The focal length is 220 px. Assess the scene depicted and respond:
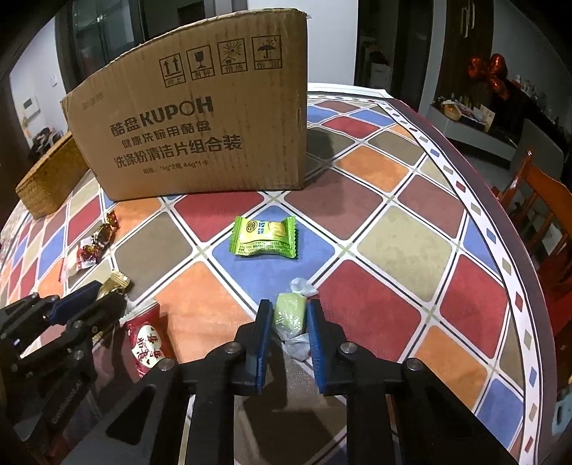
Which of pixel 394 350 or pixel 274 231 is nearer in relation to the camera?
pixel 394 350

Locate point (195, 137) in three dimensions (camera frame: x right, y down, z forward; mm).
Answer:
(-71, -83, 143)

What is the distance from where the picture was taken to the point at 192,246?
16.0 cm

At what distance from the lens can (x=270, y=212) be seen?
17.7cm

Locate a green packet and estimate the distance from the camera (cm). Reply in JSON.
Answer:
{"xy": [265, 238], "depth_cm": 14.7}

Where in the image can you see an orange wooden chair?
(551, 194)

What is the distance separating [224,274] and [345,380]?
0.105 metres

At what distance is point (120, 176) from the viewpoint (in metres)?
0.169

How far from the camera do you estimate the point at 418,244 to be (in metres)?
0.154

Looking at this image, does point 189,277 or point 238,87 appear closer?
point 238,87

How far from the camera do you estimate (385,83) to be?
237.2 centimetres

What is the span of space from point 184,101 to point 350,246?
15.9cm

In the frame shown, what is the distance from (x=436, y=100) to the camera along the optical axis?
1.473 meters

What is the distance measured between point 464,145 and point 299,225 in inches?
99.97

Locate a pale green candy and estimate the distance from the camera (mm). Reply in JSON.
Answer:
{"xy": [290, 315], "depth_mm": 119}

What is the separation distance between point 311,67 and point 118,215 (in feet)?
4.210

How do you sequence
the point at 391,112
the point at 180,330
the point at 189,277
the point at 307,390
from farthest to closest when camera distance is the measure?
the point at 391,112 > the point at 189,277 > the point at 180,330 > the point at 307,390

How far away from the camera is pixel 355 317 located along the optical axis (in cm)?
12.4

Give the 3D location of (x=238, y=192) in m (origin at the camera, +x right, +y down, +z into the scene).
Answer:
(-0.046, -0.049, 0.194)

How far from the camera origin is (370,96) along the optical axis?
0.413m
